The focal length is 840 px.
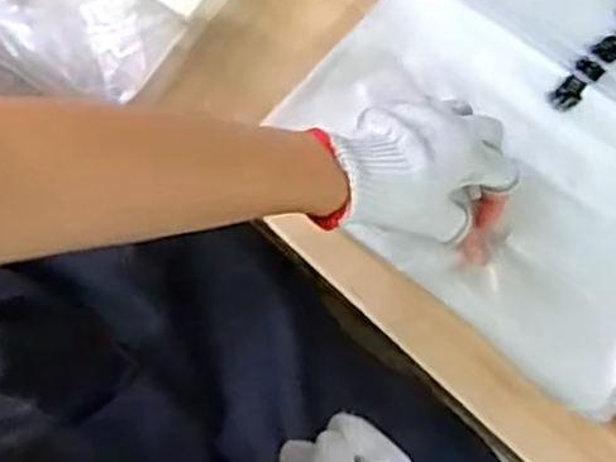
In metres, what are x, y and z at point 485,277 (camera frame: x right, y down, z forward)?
(0.116, 0.030, 0.548)

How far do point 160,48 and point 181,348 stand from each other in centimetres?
21.3

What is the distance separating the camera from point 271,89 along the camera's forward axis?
59.5 cm

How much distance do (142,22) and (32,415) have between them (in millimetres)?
274

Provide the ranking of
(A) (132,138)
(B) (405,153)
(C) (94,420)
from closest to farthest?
(A) (132,138)
(B) (405,153)
(C) (94,420)

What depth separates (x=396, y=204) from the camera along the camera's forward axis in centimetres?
49.6

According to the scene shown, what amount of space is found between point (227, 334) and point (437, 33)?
0.265 metres

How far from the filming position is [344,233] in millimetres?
570

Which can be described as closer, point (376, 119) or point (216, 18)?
point (376, 119)

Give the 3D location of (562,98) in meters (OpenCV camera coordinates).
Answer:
(0.177, -0.092, 0.568)

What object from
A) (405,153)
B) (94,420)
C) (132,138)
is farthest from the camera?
(94,420)

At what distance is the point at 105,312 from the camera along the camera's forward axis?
603 mm

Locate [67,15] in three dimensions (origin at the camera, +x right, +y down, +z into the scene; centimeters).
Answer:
(-17.0, -15.3, 59.3)

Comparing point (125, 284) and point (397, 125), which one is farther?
point (125, 284)

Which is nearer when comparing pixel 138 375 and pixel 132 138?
pixel 132 138

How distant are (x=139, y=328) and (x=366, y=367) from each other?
17.2cm

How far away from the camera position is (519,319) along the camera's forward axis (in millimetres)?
541

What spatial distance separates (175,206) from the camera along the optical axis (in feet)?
1.448

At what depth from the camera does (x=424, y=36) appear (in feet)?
1.926

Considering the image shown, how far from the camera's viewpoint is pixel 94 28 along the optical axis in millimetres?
591

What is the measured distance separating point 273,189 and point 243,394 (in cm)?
21.7

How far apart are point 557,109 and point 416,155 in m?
0.139

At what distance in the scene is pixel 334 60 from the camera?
0.590 meters
